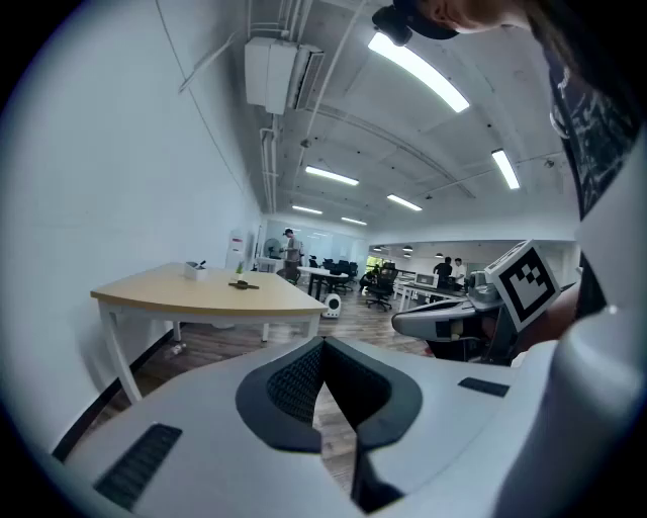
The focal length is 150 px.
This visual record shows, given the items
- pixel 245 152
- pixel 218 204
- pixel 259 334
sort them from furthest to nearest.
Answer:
pixel 245 152
pixel 218 204
pixel 259 334

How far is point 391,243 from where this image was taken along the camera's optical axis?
548.6 cm

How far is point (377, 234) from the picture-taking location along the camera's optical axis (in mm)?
5880

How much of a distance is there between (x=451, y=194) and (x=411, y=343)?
463.5 cm

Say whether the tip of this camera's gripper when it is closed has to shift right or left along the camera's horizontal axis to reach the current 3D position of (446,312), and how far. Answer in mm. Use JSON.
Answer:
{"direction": "right", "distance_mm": 123}

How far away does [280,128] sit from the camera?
2155 millimetres

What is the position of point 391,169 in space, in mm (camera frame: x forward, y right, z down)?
(3608, 1895, -2515)

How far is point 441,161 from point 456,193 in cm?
177.2

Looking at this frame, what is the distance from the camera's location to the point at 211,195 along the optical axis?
1.70m

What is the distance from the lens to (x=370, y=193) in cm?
518.3

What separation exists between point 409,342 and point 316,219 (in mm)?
4826

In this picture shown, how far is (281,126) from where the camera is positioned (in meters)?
2.14

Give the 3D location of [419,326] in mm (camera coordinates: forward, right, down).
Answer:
(145, 107, 72)

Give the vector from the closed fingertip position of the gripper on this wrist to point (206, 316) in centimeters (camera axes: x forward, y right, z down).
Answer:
(34.4, -42.3, 14.4)

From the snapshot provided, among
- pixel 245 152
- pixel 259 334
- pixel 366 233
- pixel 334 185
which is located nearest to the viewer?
pixel 259 334

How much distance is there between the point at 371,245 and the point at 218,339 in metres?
5.69

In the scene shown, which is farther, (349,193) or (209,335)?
(349,193)

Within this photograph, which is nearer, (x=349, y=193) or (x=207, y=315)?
(x=207, y=315)

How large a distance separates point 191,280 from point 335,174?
328.2 centimetres

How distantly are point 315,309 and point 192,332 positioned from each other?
160.0 centimetres

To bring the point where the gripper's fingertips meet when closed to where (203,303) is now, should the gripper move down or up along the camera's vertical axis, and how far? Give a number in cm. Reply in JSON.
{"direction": "down", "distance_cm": 10.5}

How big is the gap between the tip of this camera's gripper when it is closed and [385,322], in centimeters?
298.7

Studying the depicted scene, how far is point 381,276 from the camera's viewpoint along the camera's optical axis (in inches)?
150.65

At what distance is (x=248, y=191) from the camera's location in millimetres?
3453

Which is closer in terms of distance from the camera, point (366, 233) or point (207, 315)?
point (207, 315)

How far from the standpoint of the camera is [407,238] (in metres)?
5.08

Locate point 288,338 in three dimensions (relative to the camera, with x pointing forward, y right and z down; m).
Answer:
(1.710, -0.410, 0.937)
